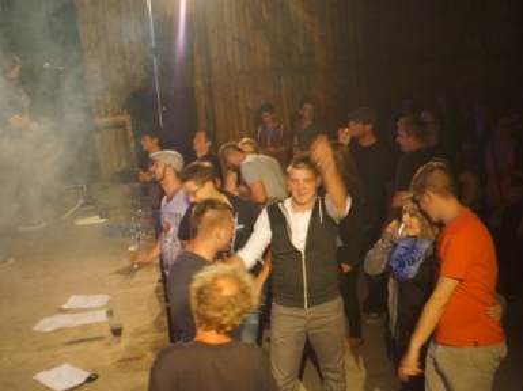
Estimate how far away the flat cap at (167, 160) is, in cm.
480.0
